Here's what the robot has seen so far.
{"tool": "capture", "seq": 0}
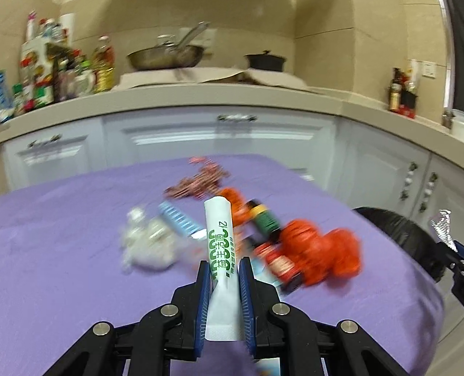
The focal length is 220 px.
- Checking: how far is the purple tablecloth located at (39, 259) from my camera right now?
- About 0.182 meters
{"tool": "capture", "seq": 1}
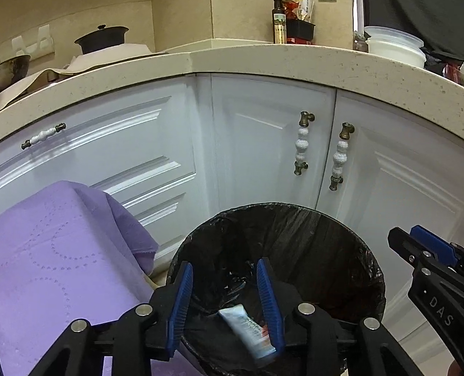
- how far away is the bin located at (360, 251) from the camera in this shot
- About 0.269 meters
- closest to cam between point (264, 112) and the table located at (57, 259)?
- The table located at (57, 259)
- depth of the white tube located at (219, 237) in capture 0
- About 0.126 meters
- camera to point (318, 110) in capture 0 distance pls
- About 0.703 meters
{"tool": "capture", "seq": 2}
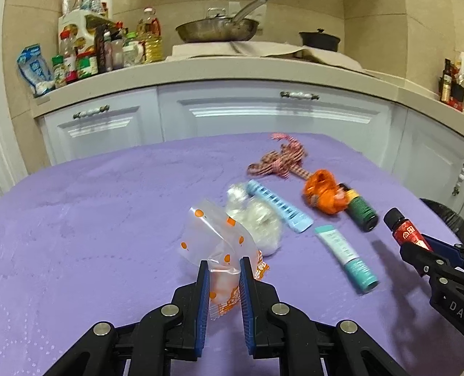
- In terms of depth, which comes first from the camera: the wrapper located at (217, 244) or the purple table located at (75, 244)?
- The wrapper
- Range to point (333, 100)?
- About 0.609 meters
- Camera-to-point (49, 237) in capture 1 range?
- About 0.195 meters
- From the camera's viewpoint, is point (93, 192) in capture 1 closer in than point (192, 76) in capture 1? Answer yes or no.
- Yes
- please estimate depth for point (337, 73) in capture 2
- About 0.550 meters
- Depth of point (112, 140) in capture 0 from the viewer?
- About 0.576 meters
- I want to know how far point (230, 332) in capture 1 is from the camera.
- About 0.299 meters
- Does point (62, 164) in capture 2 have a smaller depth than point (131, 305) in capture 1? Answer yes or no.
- No
